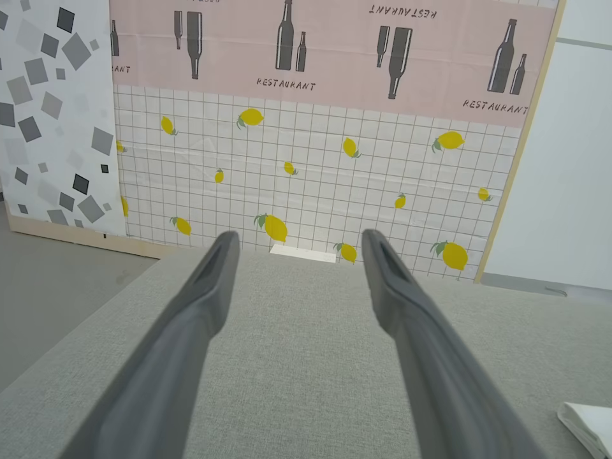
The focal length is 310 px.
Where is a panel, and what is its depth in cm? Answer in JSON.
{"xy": [327, 57], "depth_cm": 86.9}
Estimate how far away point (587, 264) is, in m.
1.099
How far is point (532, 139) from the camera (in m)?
1.013
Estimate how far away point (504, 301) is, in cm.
45.8
